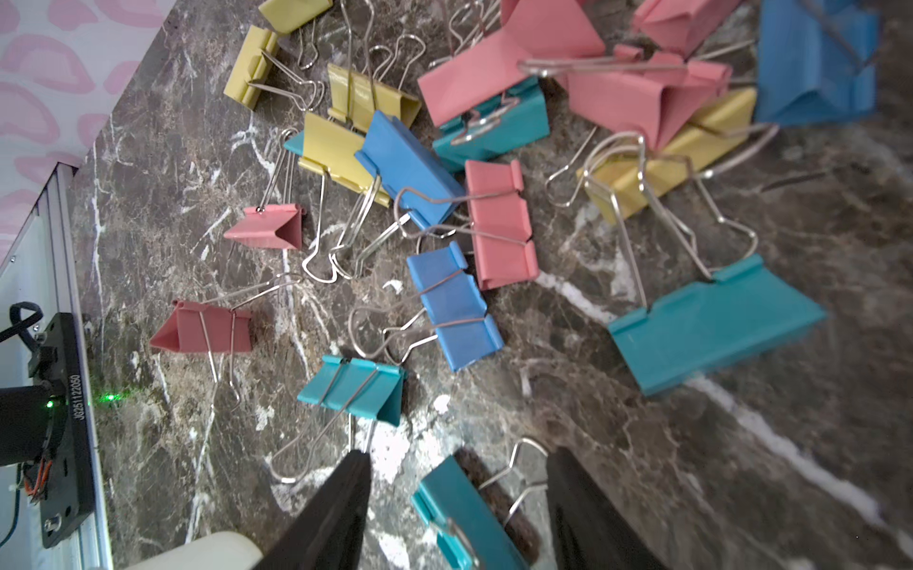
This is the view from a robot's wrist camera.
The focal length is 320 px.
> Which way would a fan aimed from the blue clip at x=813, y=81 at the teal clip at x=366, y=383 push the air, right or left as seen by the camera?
left
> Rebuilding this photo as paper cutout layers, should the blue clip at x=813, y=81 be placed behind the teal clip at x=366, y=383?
no
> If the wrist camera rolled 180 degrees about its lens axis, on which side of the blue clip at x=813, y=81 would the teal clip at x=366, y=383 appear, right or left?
right
